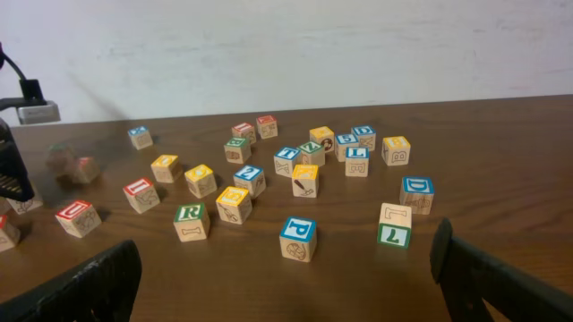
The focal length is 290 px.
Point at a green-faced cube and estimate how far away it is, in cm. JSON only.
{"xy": [192, 223], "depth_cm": 31.5}
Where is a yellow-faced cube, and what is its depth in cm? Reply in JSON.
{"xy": [395, 144], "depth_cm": 40.4}
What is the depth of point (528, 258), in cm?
27.0
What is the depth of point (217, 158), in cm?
47.8
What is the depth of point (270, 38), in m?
0.547
